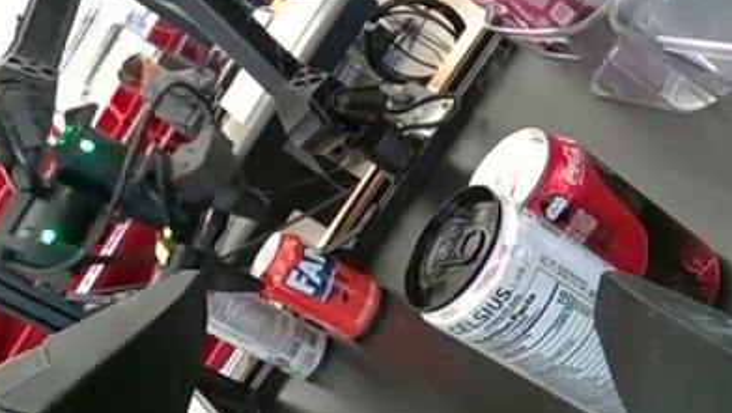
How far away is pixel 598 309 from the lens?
109mm

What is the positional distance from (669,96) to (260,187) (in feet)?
2.566

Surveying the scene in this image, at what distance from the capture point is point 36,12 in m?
0.523

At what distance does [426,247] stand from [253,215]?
0.391 meters

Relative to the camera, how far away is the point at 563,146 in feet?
0.927

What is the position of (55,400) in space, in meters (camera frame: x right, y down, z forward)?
(-0.032, 0.020, 0.061)

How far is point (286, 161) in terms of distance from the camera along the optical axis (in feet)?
3.550

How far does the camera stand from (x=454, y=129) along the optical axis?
69.6 centimetres

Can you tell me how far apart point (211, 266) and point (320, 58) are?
612mm

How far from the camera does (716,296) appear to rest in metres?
0.304

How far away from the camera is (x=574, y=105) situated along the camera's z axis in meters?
0.519

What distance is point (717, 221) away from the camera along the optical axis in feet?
1.108

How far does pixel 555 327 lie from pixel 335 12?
927 millimetres

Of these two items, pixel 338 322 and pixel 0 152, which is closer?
pixel 0 152

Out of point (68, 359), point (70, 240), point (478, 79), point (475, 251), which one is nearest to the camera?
point (68, 359)

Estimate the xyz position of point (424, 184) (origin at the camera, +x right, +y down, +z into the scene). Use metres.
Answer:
(0.066, -0.025, 0.689)

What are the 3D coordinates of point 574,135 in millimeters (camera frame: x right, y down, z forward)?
(168, -58, 497)

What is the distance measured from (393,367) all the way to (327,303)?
0.091m

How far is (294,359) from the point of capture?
65.1cm

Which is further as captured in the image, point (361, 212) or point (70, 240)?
point (361, 212)

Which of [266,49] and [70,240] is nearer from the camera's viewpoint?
[70,240]

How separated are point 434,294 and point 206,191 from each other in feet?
1.152

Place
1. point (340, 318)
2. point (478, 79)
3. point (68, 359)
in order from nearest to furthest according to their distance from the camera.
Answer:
point (68, 359), point (340, 318), point (478, 79)
